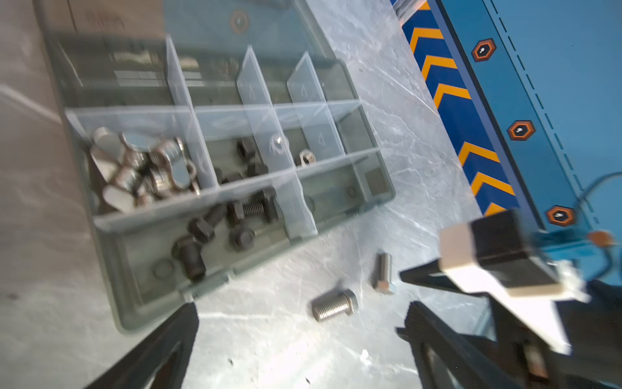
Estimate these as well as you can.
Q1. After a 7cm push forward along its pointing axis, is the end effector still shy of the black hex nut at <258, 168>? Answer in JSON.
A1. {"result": true}

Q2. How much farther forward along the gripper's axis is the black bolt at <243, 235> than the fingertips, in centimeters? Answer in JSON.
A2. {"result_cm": 10.7}

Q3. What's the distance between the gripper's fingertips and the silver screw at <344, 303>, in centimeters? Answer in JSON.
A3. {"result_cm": 17.4}

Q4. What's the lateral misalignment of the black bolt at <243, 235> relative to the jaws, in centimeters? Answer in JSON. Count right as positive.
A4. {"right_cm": -5.5}

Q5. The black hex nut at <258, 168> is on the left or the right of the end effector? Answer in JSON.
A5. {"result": "left"}

